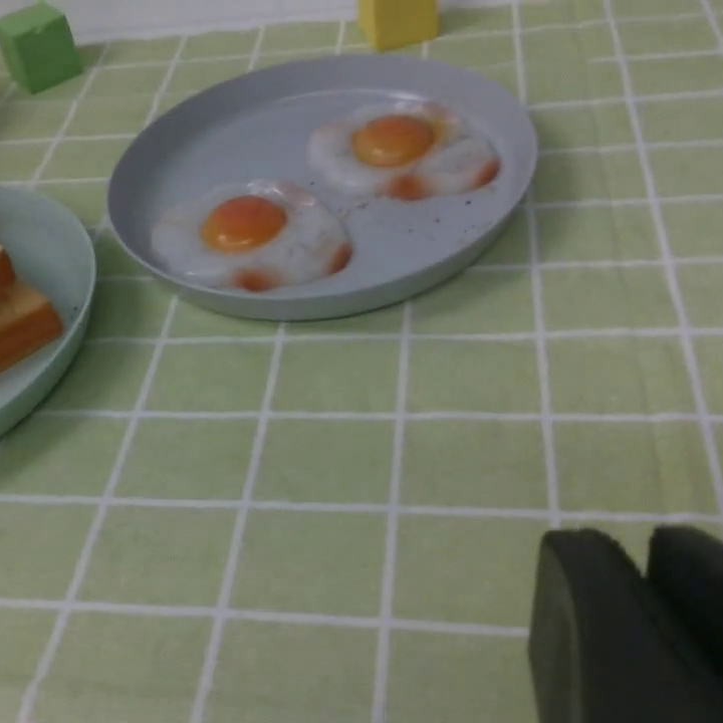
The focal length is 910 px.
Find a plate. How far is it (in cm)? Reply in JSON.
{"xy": [228, 139], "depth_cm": 45.3}
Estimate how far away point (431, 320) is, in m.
0.343
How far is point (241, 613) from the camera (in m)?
0.267
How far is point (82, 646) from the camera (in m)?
0.266
